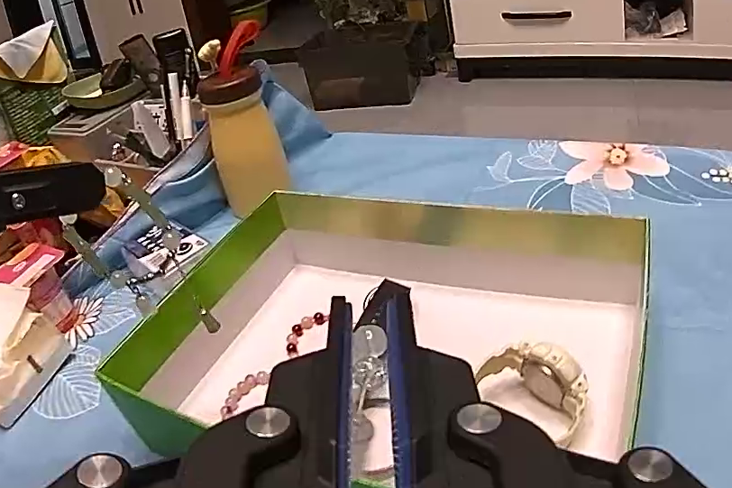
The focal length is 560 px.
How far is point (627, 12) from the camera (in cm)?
167.3
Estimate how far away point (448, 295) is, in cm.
39.2
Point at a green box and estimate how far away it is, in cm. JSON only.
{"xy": [489, 250], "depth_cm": 36.9}
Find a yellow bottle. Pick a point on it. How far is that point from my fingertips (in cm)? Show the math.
Where the fingertips would meet: at (378, 323), depth: about 12.9 cm
Yellow bottle: at (248, 151), depth: about 51.8 cm
Ahead = object depth - fingertip depth = 51.8 - 12.9 = 38.9 cm
Right of the fingertips: about -12.0 cm
Down from the fingertips: about -5.4 cm
Distance = sqrt(ahead^2 + right^2 + down^2) = sqrt(38.9^2 + (-12.0)^2 + (-5.4)^2) = 41.1 cm
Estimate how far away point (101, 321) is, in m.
0.423
